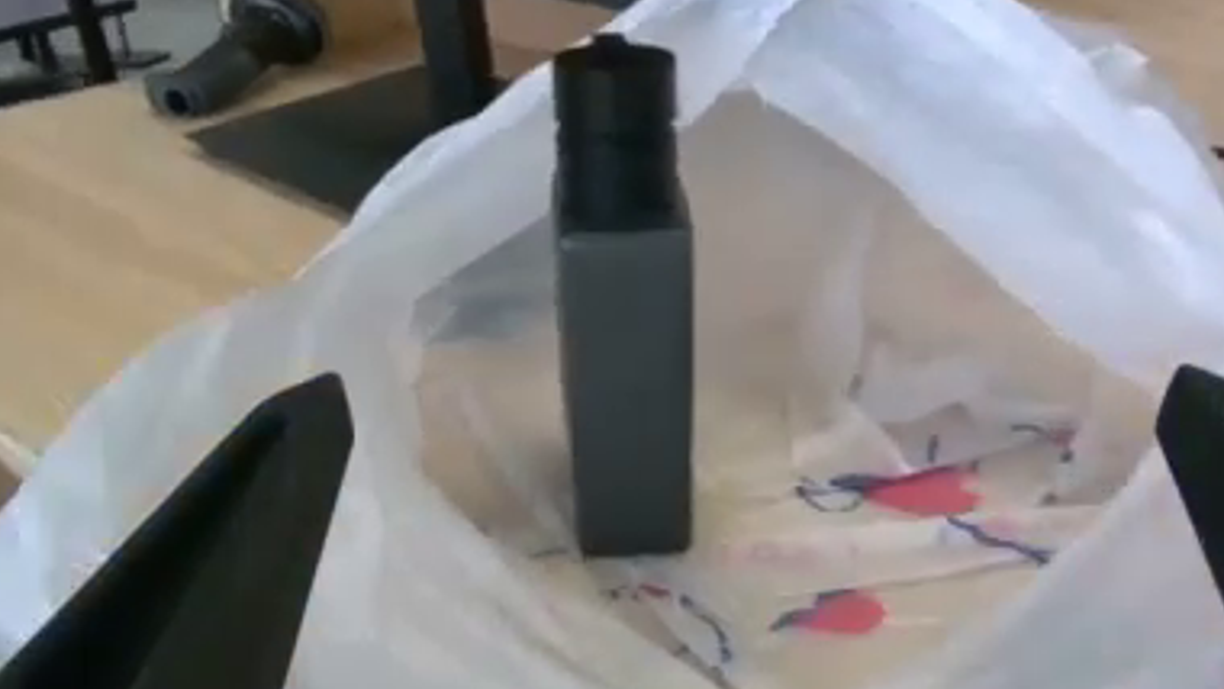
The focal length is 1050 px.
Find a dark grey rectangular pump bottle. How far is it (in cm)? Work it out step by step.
Location: (620, 207)
Opposite edges: (617, 36), (635, 554)
Apparent size = sqrt((635 - 617)^2 + (554 - 36)^2) = 518 px
Actual size: about 14.6 cm
Depth = focal length * actual size / apparent size = 1050 * 14.6 / 518 = 29.6 cm
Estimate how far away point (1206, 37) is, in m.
0.54
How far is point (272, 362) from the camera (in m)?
0.28
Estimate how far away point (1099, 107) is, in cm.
30.1
